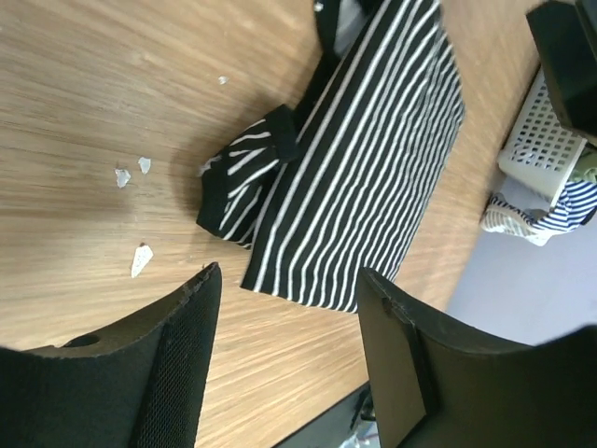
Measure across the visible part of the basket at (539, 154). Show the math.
Physical span ~ 10.9 cm
Edge pixels: (515, 123), (580, 154)
Apparent span = sqrt((580 - 515)**2 + (154 - 123)**2) = 72 px
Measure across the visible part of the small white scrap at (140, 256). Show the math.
Physical span ~ 1.3 cm
Edge pixels: (130, 271), (148, 247)
Apparent span = sqrt((148 - 130)**2 + (271 - 247)**2) = 30 px
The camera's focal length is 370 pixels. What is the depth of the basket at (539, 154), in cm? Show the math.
Depth = focal length * physical span / apparent span = 370 * 10.9 / 72 = 56.0 cm
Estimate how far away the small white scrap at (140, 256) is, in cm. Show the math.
Depth = focal length * physical span / apparent span = 370 * 1.3 / 30 = 16.0 cm
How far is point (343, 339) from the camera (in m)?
0.404
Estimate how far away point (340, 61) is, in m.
0.207
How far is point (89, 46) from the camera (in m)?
0.121
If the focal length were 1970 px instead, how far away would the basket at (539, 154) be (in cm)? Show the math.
Depth = focal length * physical span / apparent span = 1970 * 10.9 / 72 = 298.2 cm
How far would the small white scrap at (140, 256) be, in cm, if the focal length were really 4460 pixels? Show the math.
Depth = focal length * physical span / apparent span = 4460 * 1.3 / 30 = 193.3 cm
